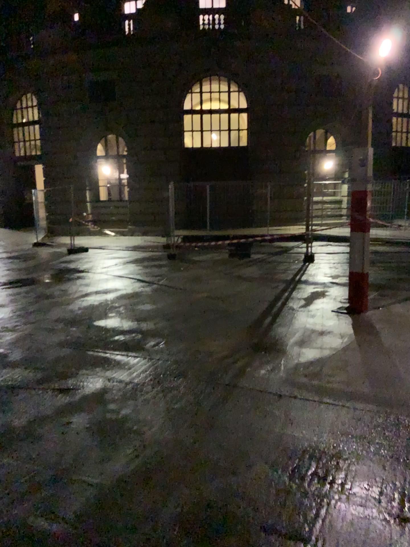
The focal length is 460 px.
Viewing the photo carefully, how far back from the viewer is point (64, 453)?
8.26 feet

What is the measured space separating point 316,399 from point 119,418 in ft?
4.43

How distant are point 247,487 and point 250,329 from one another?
8.92 ft

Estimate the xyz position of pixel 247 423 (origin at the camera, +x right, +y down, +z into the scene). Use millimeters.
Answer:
(273, 973, 2850)

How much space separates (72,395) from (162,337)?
1456 millimetres

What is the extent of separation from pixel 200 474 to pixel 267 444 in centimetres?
47

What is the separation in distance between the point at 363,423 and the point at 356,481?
62 cm

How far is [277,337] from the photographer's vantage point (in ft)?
15.1

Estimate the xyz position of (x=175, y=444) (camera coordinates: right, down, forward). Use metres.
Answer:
(-0.17, 1.01, 2.61)

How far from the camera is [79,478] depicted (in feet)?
7.46

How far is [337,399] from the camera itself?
3180 millimetres

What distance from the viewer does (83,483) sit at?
2248 mm

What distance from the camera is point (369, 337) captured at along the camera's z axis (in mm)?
4586

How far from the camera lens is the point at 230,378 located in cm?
358

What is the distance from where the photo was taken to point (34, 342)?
4449 mm

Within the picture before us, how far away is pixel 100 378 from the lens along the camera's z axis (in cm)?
357

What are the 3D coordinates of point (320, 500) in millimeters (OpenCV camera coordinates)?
(544, 1087, 2131)
